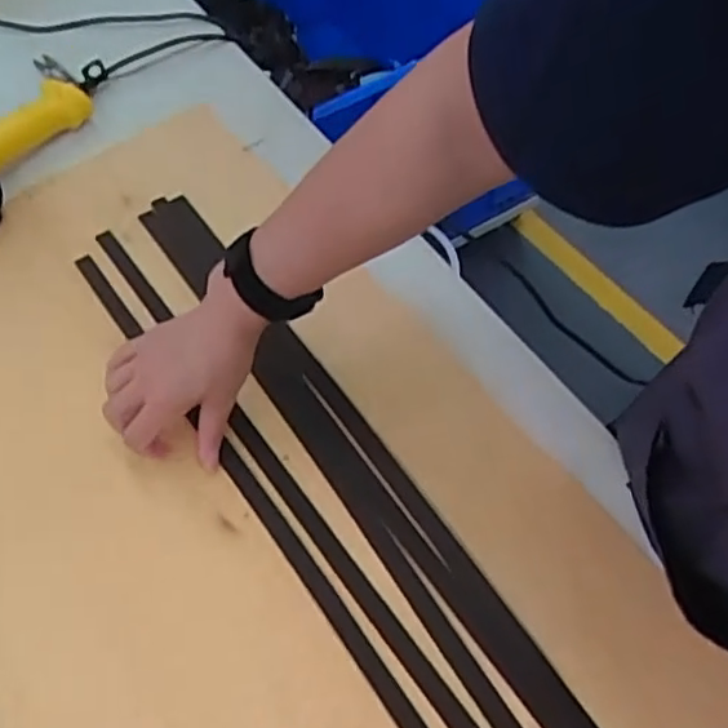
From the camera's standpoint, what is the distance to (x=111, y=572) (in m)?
0.546

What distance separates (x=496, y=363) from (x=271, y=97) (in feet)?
1.278

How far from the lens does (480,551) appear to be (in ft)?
1.763

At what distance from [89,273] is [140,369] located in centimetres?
18.3

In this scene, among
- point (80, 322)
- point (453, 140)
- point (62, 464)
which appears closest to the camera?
point (453, 140)

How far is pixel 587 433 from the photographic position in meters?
0.571

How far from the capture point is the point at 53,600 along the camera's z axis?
1.762 ft

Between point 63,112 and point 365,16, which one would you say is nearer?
point 63,112

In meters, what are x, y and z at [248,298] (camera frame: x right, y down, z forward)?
(-0.076, -0.042, 0.499)

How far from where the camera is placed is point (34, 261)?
71.3cm

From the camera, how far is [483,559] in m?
0.534

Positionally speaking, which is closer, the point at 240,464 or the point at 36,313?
the point at 240,464

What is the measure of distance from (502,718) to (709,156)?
1.148 ft

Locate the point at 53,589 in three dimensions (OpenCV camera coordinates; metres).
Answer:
(-0.225, 0.163, 0.542)

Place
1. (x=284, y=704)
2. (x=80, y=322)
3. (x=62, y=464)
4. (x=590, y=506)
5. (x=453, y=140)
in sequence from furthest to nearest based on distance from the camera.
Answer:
(x=80, y=322) → (x=62, y=464) → (x=590, y=506) → (x=284, y=704) → (x=453, y=140)

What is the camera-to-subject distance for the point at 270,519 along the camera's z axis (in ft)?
1.826

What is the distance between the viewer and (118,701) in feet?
1.623

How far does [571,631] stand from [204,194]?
506 mm

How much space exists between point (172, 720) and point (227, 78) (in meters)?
0.629

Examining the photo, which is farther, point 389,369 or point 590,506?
point 389,369

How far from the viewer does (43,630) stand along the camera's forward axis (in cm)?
52.6

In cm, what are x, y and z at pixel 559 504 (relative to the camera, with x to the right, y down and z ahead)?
(13.7, 9.9, 54.8)

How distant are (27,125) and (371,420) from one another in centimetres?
48.5
